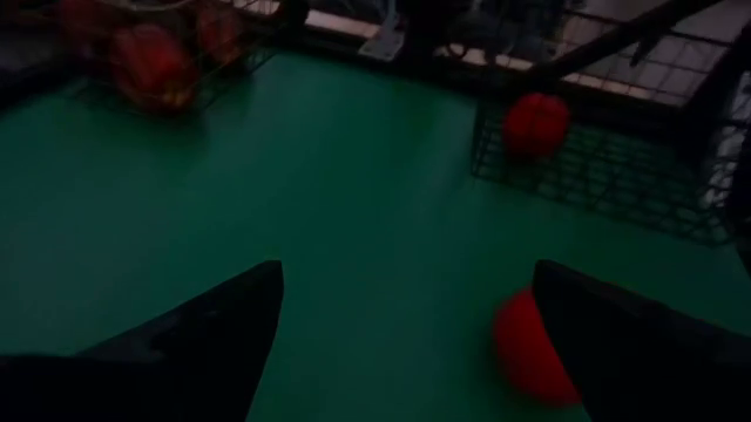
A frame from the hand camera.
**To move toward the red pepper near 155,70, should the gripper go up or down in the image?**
up

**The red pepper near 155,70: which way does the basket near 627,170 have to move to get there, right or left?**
left

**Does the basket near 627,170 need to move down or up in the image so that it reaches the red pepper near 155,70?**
up

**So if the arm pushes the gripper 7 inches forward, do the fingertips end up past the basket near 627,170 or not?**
no

